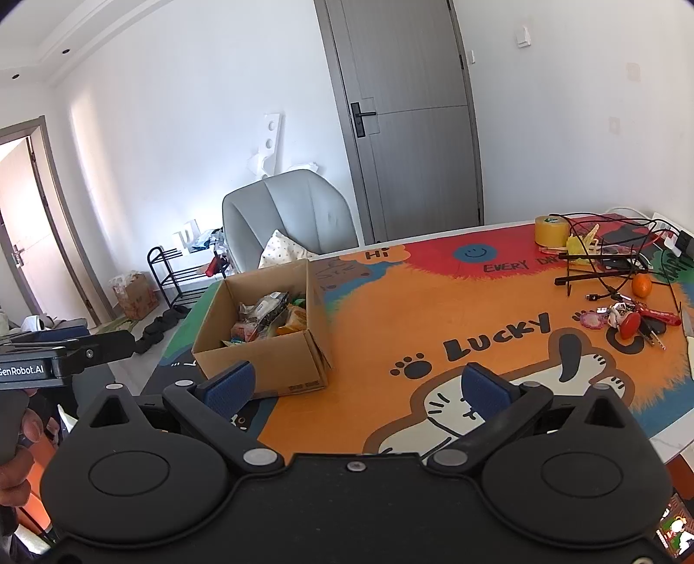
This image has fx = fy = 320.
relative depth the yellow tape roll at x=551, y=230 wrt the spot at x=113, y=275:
-5.8 feet
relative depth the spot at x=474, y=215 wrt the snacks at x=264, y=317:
5.6 feet
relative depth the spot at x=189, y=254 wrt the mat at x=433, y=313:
5.1 feet
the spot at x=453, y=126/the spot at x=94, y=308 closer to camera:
The spot at x=453, y=126
